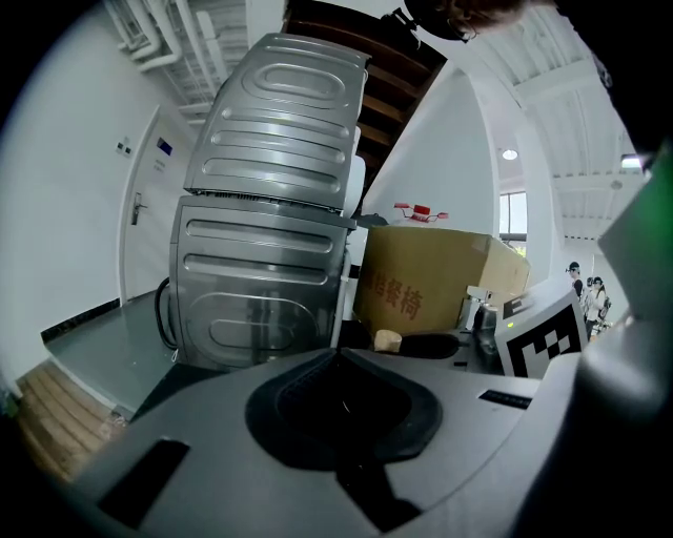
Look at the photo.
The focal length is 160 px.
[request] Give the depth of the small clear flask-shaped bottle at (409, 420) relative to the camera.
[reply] There isn't a small clear flask-shaped bottle in this view.
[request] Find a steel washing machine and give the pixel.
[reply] (272, 241)
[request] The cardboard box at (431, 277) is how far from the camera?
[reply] Approx. 39.3 cm
